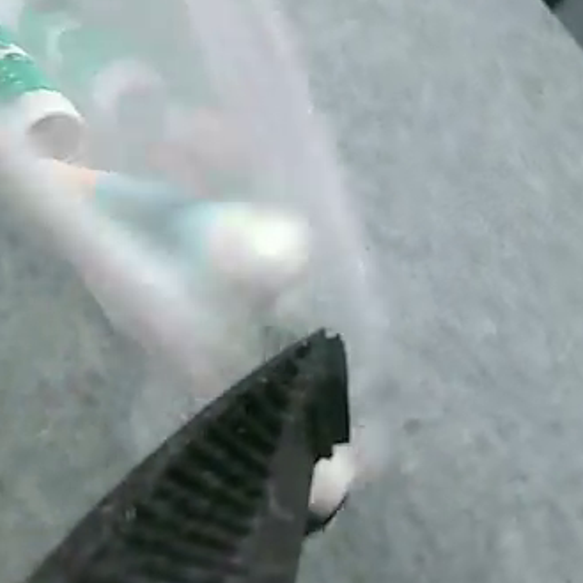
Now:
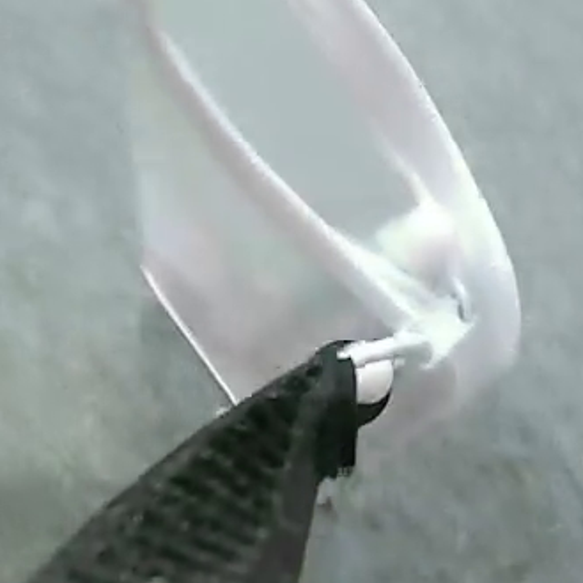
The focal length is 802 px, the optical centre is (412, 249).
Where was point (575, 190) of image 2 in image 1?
[450, 176]
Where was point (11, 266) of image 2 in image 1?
out of view
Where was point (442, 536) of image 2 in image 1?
out of view
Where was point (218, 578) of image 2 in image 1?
on the gripper
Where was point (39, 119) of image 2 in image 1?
out of view
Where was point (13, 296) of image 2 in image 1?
out of view
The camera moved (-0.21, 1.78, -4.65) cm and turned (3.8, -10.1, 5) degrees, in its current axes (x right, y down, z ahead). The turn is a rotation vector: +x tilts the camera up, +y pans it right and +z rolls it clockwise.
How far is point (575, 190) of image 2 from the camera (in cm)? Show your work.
In image 1: (450, 176)
Lens distortion: small
Corrected for the turn = (450, 176) rotated by (-3.8, 10.1, -5) degrees = (589, 219)
Shift in y = 219 - 190 = 29 px
Pixels from centre = 219 - 249 = -30 px
Depth = (focal length · move down - pixels from centre · move ahead) / shift = (802 · 1.78 - (-30) · (-4.65)) / 29 = (1427.56 - 139.5) / 29 = 1288.06 / 29 = 44.4 cm
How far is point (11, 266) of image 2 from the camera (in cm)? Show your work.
In image 1: out of view, so can't triangulate
Depth ≈ 34.8 cm
